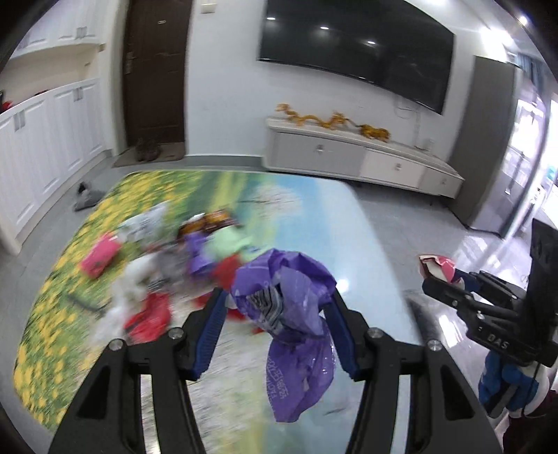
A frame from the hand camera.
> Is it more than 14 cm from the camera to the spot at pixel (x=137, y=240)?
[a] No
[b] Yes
[b] Yes
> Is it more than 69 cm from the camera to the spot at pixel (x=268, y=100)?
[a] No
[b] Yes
[b] Yes
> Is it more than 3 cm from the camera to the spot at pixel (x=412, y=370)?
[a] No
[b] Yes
[b] Yes
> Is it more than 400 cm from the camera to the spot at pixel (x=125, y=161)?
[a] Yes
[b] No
[b] No
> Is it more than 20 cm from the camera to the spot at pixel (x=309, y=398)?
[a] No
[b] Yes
[a] No
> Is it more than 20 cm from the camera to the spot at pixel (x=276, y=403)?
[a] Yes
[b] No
[b] No
